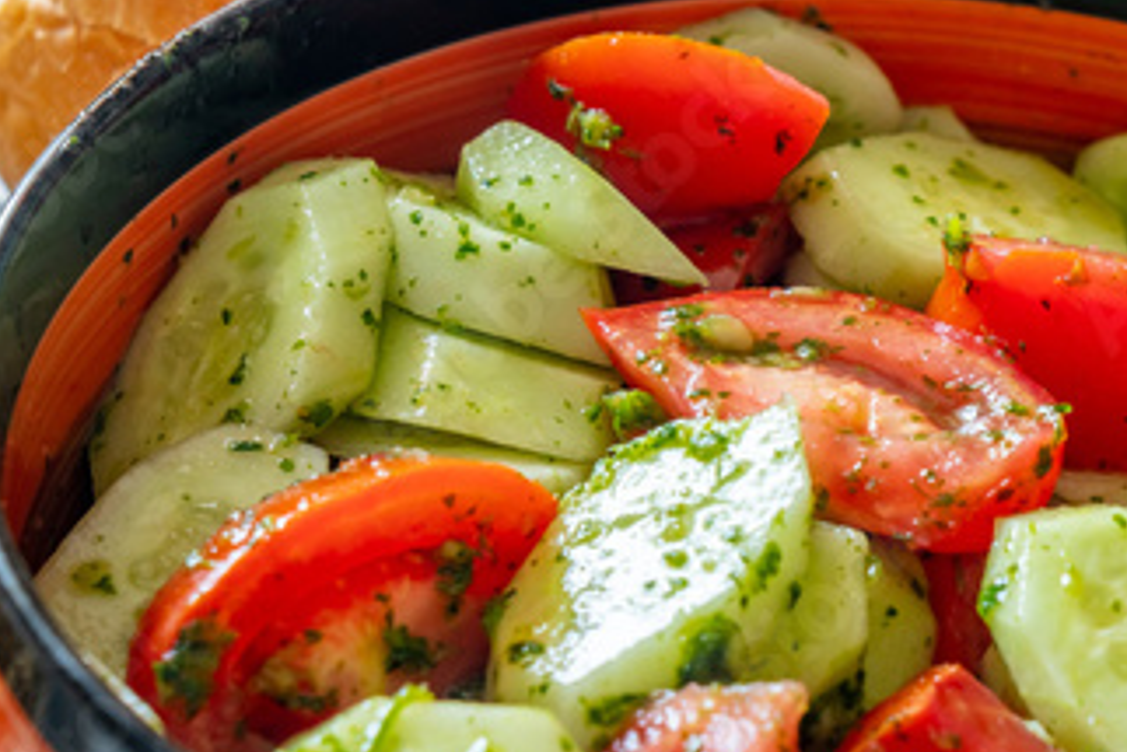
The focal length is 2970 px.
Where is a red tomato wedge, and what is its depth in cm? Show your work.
Pixel: (855, 403)
Edges: (593, 309), (1055, 480)
Apparent size = √((1055 - 593)² + (480 - 309)²) = 493 px
Real size ≈ 5.7 cm
Depth = focal length × real size / apparent size = 2970 × 5.7 / 493 = 34.3 cm
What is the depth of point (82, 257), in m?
0.35
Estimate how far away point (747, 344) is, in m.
0.35
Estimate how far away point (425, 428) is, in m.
0.34
